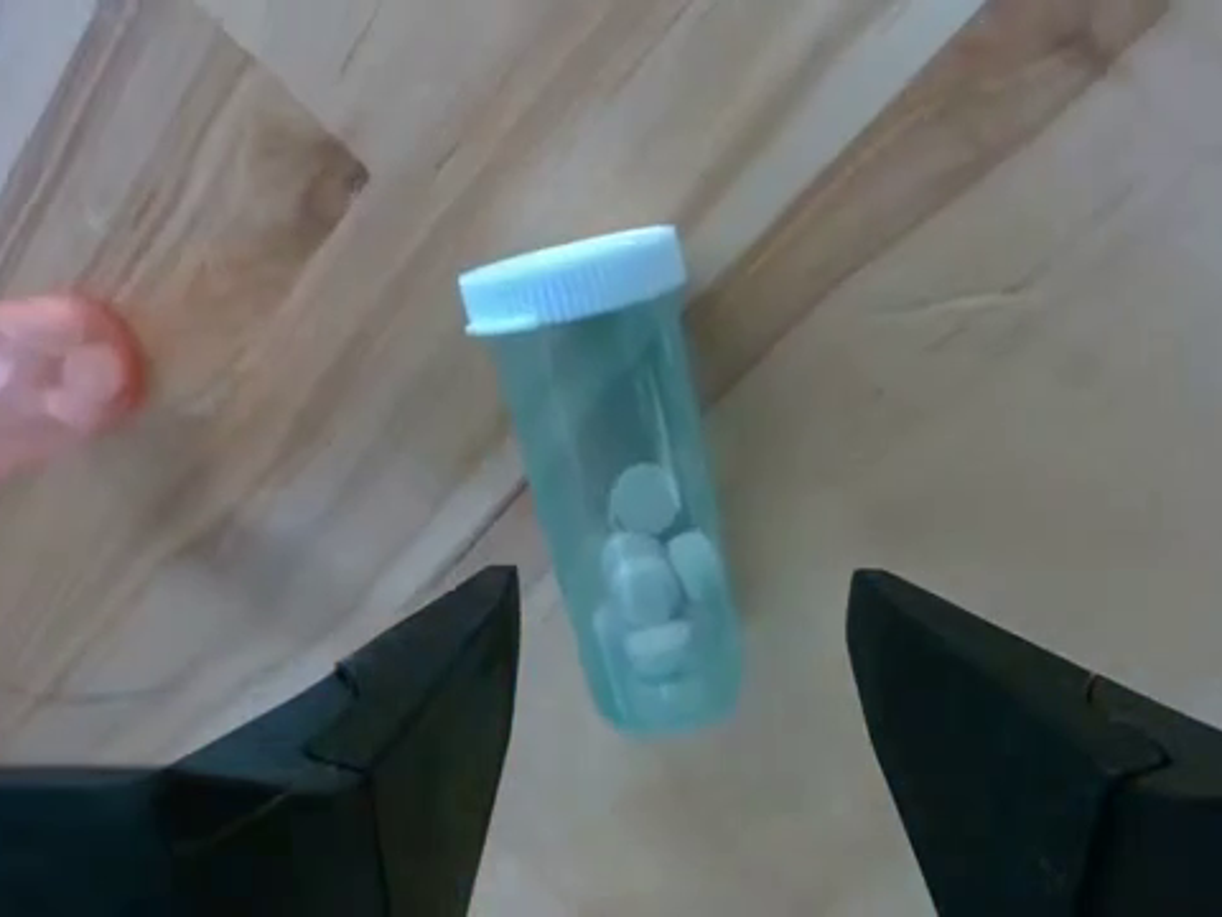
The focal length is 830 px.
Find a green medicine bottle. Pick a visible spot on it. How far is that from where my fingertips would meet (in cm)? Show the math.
Where the fingertips would meet: pixel (701, 610), depth ~ 11.0 cm
Green medicine bottle: pixel (625, 485), depth ~ 11.1 cm
Forward = object depth - fingertip depth = 11.1 - 11.0 = 0.1 cm
Right of the fingertips ~ -1.0 cm
Down from the fingertips ~ -1.7 cm
Total distance = sqrt(forward**2 + right**2 + down**2) = sqrt(0.1**2 + (-1.0)**2 + (-1.7)**2) = 2.0 cm
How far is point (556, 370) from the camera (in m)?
0.105
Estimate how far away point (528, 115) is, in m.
0.111
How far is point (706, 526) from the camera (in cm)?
11.6
